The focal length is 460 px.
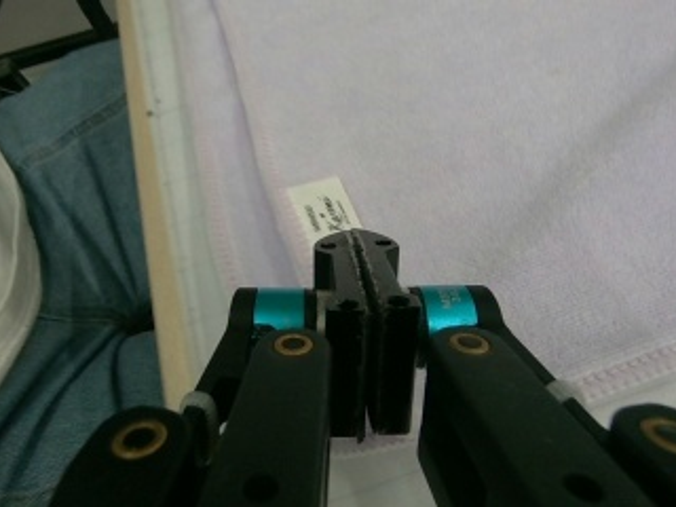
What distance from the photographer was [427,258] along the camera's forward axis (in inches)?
5.61

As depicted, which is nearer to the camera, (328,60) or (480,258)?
(480,258)

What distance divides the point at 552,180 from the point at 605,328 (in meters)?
0.050

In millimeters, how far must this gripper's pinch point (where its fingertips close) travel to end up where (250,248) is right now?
48

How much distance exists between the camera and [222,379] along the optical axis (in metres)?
0.076

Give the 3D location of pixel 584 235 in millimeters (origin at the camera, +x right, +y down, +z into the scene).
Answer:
(73, -5, 142)

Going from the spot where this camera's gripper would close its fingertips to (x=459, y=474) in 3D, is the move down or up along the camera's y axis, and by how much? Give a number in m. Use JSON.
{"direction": "down", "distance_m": 0.026}

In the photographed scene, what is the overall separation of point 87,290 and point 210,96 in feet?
0.575

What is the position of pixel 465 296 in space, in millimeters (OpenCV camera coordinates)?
(23, 8, 87)

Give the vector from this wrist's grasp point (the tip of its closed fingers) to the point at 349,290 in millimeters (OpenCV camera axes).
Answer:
(2, 0, -27)

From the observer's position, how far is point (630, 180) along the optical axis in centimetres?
15.0

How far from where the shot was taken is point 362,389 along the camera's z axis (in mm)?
84

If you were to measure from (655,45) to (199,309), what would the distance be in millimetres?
190

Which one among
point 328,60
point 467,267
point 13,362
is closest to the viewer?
point 467,267

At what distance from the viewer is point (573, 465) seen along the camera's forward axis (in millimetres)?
52

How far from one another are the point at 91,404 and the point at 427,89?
0.228 m

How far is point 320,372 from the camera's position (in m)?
0.065

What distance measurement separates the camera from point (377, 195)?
156 mm

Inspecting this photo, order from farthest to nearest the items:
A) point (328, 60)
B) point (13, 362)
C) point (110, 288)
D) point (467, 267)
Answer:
point (110, 288)
point (13, 362)
point (328, 60)
point (467, 267)

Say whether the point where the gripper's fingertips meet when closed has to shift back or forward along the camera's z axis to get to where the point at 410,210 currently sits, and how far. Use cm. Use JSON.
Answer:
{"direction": "forward", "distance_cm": 3.9}

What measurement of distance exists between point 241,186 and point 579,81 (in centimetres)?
12.9

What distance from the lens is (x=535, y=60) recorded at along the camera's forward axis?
181 mm

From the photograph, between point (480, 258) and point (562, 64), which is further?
point (562, 64)

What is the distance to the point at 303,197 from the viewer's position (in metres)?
0.159

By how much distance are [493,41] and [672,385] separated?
139mm

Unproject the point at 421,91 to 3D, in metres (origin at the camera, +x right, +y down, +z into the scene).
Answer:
(0.032, -0.062, 0.180)

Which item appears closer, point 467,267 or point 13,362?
point 467,267
